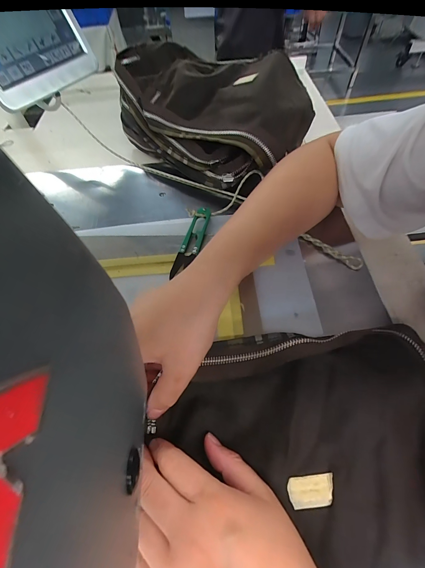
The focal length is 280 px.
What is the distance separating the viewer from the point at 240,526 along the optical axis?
0.497 ft

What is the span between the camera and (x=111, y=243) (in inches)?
12.87

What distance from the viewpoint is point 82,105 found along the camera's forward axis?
22.24 inches

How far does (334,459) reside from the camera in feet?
0.661

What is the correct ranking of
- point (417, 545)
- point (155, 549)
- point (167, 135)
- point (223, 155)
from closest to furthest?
point (155, 549) → point (417, 545) → point (223, 155) → point (167, 135)

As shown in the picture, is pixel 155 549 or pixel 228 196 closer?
pixel 155 549

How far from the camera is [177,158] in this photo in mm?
364

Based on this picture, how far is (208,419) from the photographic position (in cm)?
22.2

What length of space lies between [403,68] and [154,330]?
258.1 cm

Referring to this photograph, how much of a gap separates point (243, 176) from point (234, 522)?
1.064 feet

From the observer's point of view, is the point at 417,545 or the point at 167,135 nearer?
the point at 417,545

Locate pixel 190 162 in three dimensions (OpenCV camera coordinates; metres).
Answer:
(-0.029, -0.156, 0.353)

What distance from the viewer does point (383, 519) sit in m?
0.182

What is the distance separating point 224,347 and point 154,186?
0.833 ft

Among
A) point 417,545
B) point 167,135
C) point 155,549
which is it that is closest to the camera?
point 155,549

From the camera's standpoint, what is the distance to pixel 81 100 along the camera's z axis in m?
0.572

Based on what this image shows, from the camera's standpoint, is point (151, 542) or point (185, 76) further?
point (185, 76)

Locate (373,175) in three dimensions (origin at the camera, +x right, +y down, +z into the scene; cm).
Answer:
(14.6, -9.9, 25.0)

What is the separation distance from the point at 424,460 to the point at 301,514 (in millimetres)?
99

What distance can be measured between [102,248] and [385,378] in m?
0.309

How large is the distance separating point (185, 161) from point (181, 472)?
0.334 meters

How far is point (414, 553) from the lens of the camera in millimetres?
176

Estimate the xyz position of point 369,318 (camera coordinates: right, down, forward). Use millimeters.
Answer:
(228, 50, 400)
